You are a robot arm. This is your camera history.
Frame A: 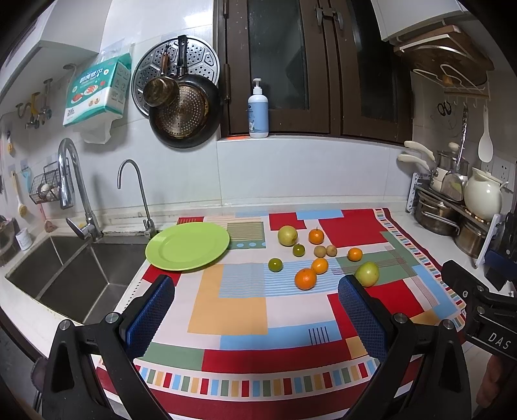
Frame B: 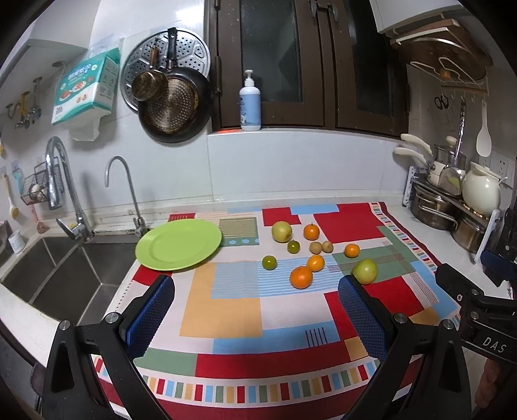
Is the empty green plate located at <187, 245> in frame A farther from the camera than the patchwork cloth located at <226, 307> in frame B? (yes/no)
Yes.

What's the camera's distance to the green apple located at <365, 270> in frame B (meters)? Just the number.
0.315

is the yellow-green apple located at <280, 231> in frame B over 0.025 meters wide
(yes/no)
Yes.

